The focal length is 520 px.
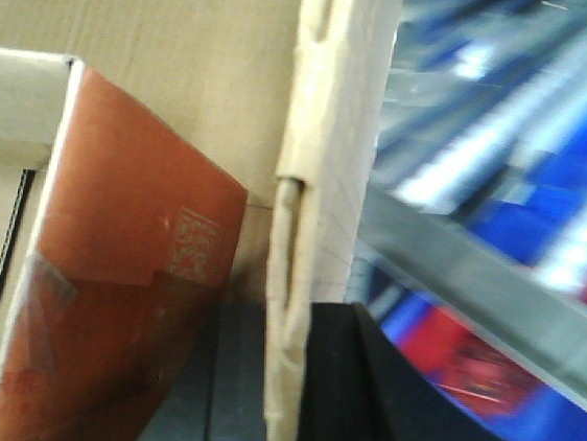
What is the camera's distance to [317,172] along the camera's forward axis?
7.8 centimetres

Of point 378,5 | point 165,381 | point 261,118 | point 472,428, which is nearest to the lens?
point 472,428

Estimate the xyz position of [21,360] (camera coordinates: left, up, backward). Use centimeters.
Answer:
(5.4, -2.7, -10.3)

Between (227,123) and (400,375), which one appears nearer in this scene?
(400,375)

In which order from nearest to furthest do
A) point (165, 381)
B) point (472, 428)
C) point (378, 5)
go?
point (472, 428) → point (378, 5) → point (165, 381)

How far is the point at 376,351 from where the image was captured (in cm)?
9.0

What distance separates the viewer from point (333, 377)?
0.09 meters

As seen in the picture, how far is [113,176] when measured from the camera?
0.12 m

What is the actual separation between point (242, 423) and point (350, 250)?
0.14 m

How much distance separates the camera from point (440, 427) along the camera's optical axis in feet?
0.23

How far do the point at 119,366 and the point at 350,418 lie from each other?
0.08 m

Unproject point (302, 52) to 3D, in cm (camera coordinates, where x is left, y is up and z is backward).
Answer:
(-0.1, 2.7, -8.2)

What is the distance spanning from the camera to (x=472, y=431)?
6.9 cm

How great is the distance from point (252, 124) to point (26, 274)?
19.5 cm

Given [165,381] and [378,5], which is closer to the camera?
[378,5]

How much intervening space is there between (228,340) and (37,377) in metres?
0.04

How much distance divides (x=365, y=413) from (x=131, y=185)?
3.07 inches

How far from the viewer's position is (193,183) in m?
0.16

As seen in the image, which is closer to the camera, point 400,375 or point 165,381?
point 400,375

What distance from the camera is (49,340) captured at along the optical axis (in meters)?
0.11

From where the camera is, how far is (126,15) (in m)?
0.30

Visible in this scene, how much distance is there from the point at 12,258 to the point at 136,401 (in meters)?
0.17

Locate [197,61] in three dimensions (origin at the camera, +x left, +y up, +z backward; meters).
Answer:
(0.054, 0.091, -0.291)
